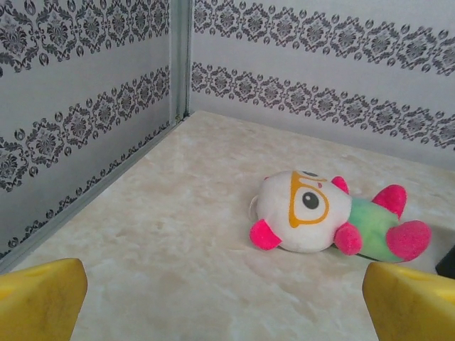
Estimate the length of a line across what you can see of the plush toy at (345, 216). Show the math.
Actual size ≈ 21.1 cm
Edge pixels: (250, 207), (425, 224)
Size in pixels = sqrt((425 - 250)^2 + (224 - 207)^2) = 176 px
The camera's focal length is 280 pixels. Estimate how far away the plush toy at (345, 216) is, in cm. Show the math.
Distance = focal length * actual size / size in pixels = 280 * 21.1 / 176 = 33.6 cm
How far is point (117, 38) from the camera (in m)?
0.450
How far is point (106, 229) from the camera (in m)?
0.356
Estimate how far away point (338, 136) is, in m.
0.619
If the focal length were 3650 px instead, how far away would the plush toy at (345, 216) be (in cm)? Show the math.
Distance = focal length * actual size / size in pixels = 3650 * 21.1 / 176 = 437.6 cm
